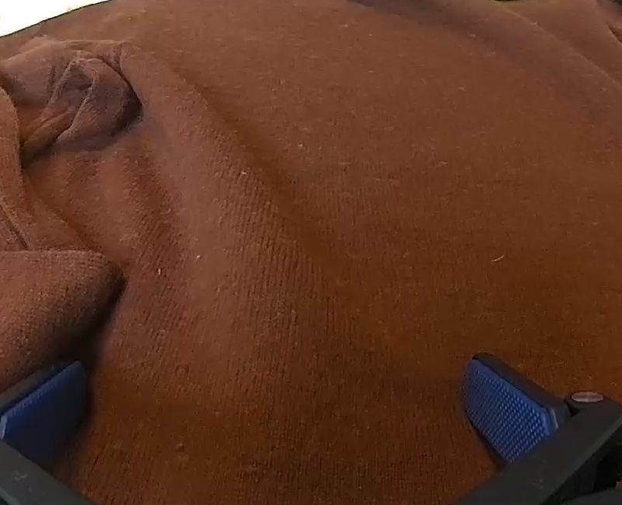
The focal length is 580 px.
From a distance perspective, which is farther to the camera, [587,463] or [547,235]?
[547,235]

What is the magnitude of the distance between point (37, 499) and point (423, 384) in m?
0.095

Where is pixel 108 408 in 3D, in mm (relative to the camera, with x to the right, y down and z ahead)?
(-45, 36, 122)

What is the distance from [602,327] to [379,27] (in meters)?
0.214

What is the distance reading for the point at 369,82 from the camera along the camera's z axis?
0.256m

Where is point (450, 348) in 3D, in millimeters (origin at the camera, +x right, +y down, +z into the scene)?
(36, 25, 147)

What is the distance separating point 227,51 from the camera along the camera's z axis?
267mm

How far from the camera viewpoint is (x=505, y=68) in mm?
263

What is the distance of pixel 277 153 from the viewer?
20.6 centimetres

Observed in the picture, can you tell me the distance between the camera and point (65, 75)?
0.212 m

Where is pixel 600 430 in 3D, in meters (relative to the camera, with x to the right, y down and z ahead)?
(0.047, 0.029, 0.083)

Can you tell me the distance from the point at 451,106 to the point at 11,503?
0.225m

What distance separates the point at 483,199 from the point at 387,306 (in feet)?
0.224

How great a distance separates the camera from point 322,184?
0.641 feet

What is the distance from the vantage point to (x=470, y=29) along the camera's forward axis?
0.937 feet

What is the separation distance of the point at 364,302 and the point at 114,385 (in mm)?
68

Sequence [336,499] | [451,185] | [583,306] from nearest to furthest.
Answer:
[336,499] → [583,306] → [451,185]

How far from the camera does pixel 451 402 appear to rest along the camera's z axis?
0.439 ft

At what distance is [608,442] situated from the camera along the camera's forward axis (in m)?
0.082

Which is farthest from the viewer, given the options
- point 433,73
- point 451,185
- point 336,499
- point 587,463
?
point 433,73

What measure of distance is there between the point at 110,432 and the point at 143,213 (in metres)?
0.070

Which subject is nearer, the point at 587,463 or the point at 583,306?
the point at 587,463

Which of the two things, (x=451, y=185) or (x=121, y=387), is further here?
(x=451, y=185)
